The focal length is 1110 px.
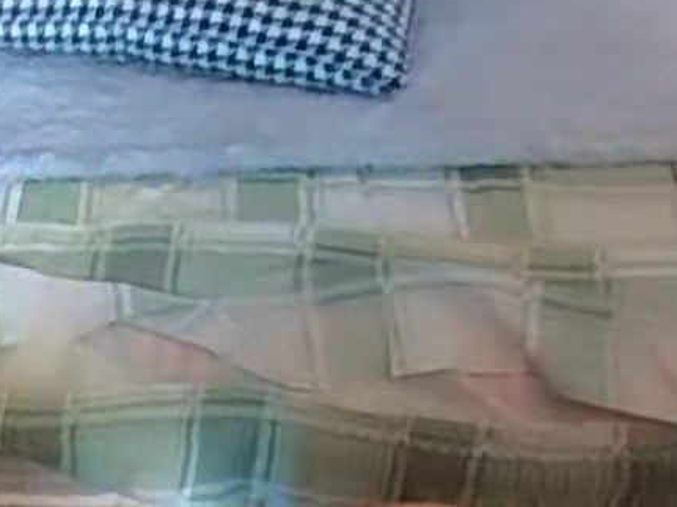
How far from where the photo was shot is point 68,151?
2.717 ft

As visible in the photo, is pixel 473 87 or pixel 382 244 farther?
pixel 473 87

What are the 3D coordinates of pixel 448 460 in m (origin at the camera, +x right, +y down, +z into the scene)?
(0.066, 0.130, 0.706)

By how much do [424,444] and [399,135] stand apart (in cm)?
25.3

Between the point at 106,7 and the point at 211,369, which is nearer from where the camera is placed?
the point at 211,369

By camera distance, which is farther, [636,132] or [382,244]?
[636,132]

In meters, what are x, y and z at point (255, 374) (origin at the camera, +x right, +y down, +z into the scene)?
(-0.054, 0.077, 0.701)

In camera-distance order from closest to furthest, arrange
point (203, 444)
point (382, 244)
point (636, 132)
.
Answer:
1. point (203, 444)
2. point (382, 244)
3. point (636, 132)

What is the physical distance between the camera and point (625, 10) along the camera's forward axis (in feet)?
3.194

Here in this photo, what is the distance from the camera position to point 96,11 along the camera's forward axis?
90.9 centimetres

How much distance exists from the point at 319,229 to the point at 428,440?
0.167 m

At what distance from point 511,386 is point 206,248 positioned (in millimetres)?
223

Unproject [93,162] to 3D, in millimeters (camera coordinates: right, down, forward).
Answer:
(-187, -69, 821)

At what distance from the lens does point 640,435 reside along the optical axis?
0.702 metres

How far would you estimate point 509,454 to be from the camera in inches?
27.77

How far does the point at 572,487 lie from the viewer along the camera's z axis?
0.720 meters

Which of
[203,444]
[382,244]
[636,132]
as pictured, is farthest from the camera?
[636,132]

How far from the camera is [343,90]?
874 mm

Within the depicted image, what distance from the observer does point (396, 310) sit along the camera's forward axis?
716mm

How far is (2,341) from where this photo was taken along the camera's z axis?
70.7 centimetres

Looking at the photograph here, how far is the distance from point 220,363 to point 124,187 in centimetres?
17.8

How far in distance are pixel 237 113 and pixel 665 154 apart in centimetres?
31.8

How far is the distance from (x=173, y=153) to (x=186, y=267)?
0.115 metres
